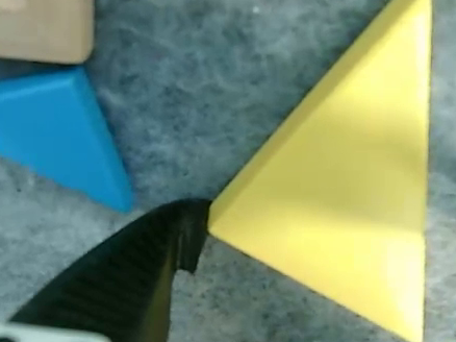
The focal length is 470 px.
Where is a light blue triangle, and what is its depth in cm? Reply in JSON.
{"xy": [41, 121], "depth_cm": 9.4}
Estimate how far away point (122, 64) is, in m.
0.095
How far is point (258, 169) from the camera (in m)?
0.102
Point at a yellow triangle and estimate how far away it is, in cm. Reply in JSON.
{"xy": [326, 206], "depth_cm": 10.4}
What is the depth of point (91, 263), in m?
0.089
